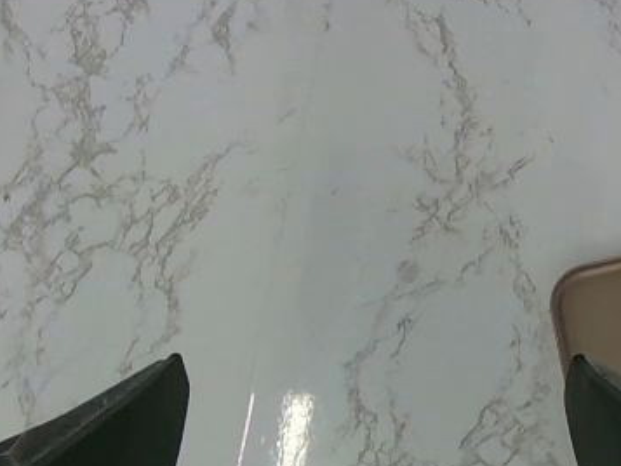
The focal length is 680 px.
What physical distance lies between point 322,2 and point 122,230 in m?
0.20

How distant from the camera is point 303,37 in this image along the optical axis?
1.480ft

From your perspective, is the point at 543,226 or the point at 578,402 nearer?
the point at 578,402

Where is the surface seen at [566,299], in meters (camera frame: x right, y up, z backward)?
(0.137, -0.036, -0.351)

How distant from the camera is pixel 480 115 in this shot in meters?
0.40

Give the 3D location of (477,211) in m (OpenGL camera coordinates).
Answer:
(0.096, 0.012, -0.383)

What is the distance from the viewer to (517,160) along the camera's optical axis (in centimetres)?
38.5

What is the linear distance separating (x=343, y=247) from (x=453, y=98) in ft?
0.37

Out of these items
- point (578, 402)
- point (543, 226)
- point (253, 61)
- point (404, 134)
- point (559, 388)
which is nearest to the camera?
point (578, 402)

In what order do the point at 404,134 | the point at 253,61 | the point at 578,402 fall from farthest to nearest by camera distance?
the point at 253,61 > the point at 404,134 > the point at 578,402

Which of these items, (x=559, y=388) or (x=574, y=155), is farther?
(x=574, y=155)

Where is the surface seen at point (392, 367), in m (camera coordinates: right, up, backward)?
(0.046, -0.075, -0.371)

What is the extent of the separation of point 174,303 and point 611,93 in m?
0.29

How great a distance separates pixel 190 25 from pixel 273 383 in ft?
0.82

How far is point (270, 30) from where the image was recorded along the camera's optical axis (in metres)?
0.46

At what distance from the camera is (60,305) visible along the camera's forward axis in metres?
0.45

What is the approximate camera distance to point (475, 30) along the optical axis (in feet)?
1.37

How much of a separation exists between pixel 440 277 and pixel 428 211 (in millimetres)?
40

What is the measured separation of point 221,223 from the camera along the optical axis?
1.407 ft

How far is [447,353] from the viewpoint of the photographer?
1.196ft

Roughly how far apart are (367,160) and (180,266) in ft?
0.43

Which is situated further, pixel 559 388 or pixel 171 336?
pixel 171 336

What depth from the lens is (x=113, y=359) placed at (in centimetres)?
42.4
